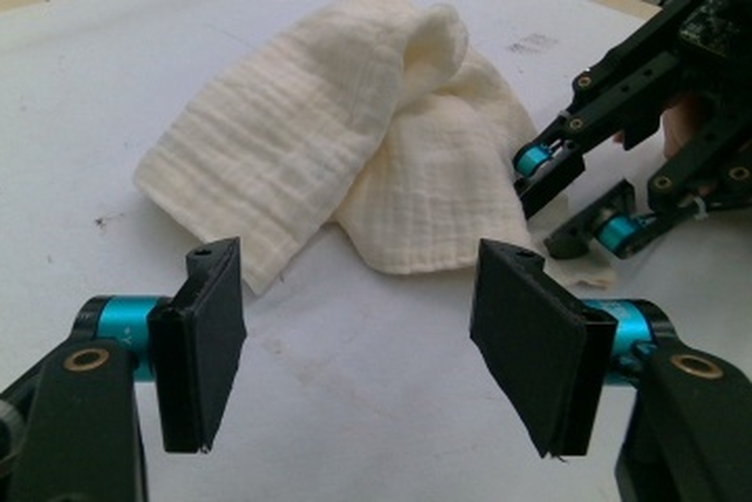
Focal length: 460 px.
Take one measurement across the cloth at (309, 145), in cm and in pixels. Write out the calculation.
Real span ≈ 19.6 cm
Opposite edges: (138, 166), (528, 119)
Span in pixels = sqrt((528 - 138)^2 + (166 - 119)^2) = 393 px
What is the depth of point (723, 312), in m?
0.200
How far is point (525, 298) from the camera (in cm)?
8.3
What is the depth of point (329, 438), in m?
0.152
